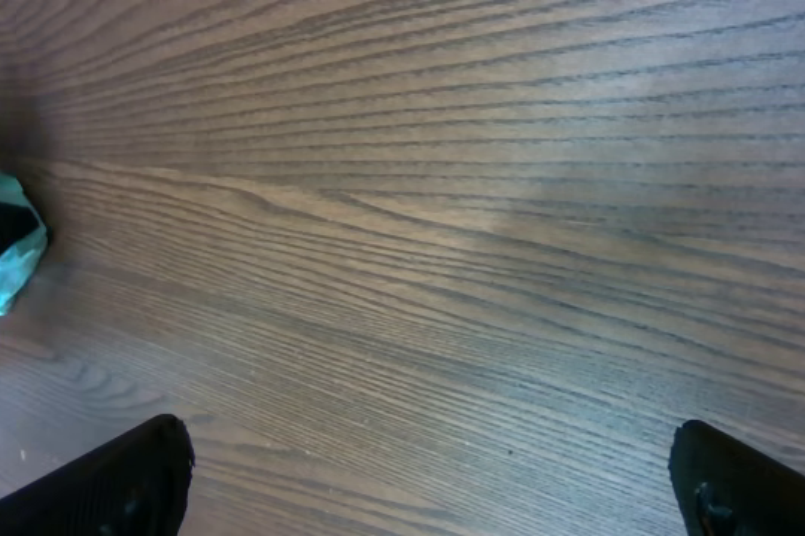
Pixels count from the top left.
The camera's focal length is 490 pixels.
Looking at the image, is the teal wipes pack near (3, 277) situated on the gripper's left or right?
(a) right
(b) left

(b)

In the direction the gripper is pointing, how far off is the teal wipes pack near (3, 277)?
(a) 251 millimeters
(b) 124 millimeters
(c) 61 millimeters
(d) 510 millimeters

(a)

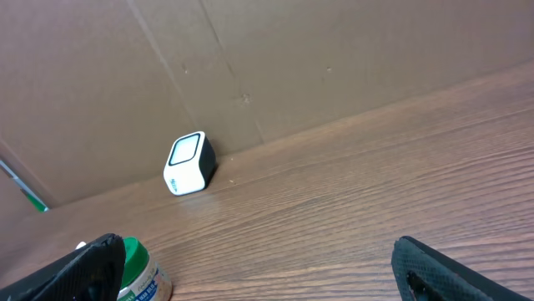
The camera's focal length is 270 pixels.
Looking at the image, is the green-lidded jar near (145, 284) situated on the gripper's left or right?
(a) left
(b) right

(a)

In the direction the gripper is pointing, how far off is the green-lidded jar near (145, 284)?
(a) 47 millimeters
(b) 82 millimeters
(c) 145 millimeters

(c)

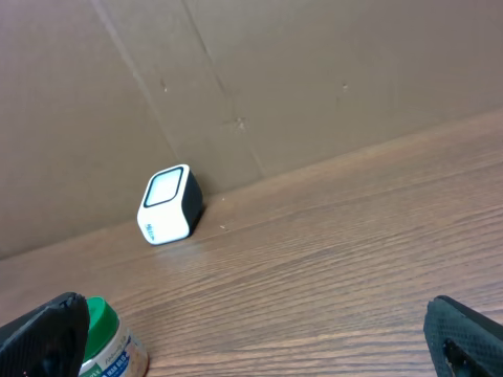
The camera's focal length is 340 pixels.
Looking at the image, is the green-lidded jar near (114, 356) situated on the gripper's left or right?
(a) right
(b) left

(b)

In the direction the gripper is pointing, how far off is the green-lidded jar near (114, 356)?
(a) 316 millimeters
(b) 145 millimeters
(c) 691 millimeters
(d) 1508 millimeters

(b)

